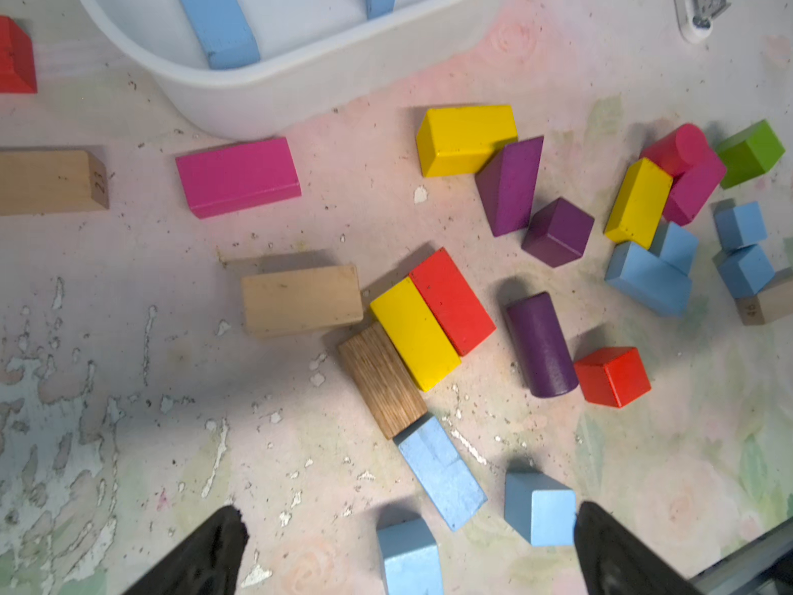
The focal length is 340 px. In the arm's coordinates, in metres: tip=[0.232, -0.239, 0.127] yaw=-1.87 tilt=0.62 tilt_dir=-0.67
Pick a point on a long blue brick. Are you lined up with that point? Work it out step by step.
Long blue brick: at (441, 472)
Spot straight below the gripper: (360, 425)
Offset right in the picture ≈ 0.045 m
Offset up in the picture ≈ -0.025 m
Picture right, in the arm's axes = (cos(yaw), sin(yaw)) = (cos(-1.87), sin(-1.87)) = (-0.295, -0.956)
Picture up, in the arm's axes = (-sin(yaw), cos(yaw)) = (0.956, -0.295)
Move = offset right · picture right + offset up · picture up = 0.045 · (-0.295, -0.956) + (-0.025) · (0.956, -0.295) = (-0.037, -0.036) m
New position = tip + move = (0.232, -0.239) + (-0.037, -0.036) = (0.195, -0.275) m
Length of the move = √((-0.037)² + (-0.036)²) = 0.052 m
Lined up (within 0.02 m)? 0.052 ≥ 0.02, so no
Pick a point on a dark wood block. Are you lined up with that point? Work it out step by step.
Dark wood block: at (382, 381)
Spot straight below the gripper: (360, 425)
Offset right in the picture ≈ 0.010 m
Offset up in the picture ≈ 0.025 m
Picture right, in the arm's axes = (cos(yaw), sin(yaw)) = (cos(-1.87), sin(-1.87)) = (-0.295, -0.956)
Picture up, in the arm's axes = (-sin(yaw), cos(yaw)) = (0.956, -0.295)
Move = offset right · picture right + offset up · picture up = 0.010 · (-0.295, -0.956) + 0.025 · (0.956, -0.295) = (0.021, -0.017) m
New position = tip + move = (0.232, -0.239) + (0.021, -0.017) = (0.253, -0.256) m
Length of the move = √(0.021² + (-0.017)²) = 0.027 m
Lined up (within 0.02 m)? 0.027 ≥ 0.02, so no
